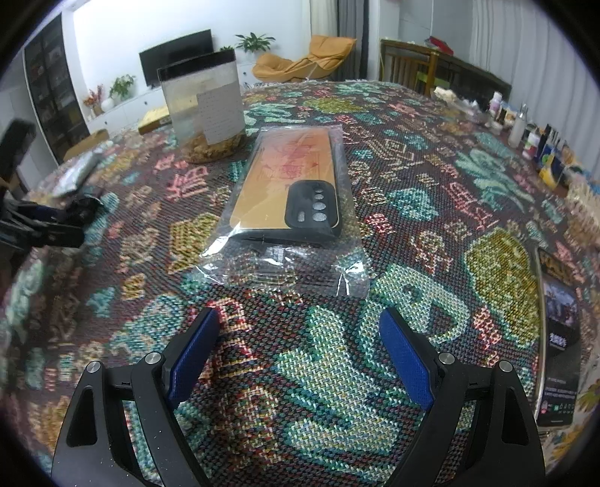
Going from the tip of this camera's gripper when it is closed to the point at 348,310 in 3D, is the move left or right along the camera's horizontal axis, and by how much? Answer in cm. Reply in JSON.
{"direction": "right", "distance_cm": 2.5}

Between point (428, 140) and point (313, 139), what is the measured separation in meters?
0.15

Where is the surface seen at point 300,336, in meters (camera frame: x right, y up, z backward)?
(0.001, -0.043, -0.107)

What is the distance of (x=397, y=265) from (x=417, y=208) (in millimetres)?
63

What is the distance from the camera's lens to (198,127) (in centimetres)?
19.0

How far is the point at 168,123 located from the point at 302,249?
0.39 meters

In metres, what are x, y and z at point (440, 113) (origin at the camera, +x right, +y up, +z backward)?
(0.278, 0.262, -0.331)

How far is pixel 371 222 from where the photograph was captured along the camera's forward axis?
0.501 ft

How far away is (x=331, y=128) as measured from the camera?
9.98 inches

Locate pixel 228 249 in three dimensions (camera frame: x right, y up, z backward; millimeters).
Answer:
(-44, -1, -144)

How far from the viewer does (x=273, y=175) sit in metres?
0.19

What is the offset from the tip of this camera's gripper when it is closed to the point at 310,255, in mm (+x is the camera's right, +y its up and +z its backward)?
(7, 32, -7)

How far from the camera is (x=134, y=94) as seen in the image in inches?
67.74

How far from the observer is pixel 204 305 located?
0.12m

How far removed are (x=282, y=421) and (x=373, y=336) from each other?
60 millimetres

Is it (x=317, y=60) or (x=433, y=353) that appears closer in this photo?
(x=433, y=353)

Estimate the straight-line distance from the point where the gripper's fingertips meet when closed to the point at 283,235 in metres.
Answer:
0.05

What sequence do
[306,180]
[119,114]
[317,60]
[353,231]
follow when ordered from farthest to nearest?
[119,114], [317,60], [306,180], [353,231]

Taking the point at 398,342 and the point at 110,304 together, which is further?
the point at 110,304

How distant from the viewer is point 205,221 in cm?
16.1

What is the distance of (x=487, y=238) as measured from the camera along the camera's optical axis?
5.49 inches

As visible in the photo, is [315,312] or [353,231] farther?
[353,231]

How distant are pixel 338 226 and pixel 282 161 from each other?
0.302 feet

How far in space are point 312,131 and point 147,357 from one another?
26.3 cm

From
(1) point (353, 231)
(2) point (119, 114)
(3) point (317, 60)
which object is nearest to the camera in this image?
(1) point (353, 231)

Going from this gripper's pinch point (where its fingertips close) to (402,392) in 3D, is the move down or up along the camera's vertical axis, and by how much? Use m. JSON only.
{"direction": "down", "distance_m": 0.031}

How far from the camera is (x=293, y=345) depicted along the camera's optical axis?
0.343ft
